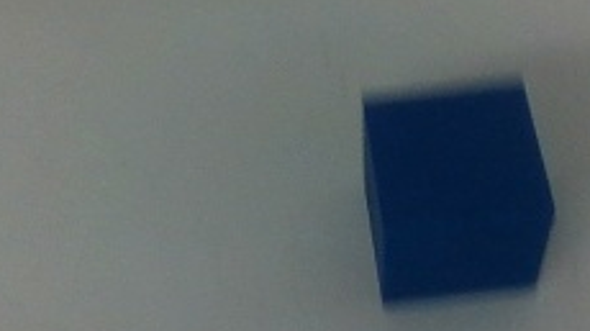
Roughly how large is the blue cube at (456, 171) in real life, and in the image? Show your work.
Real span ≈ 6.1 cm
Edges: (446, 91), (471, 292)
Apparent span = sqrt((471 - 446)^2 + (292 - 91)^2) = 203 px
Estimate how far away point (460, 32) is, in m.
0.425
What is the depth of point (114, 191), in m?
0.395
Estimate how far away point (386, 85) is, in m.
0.413
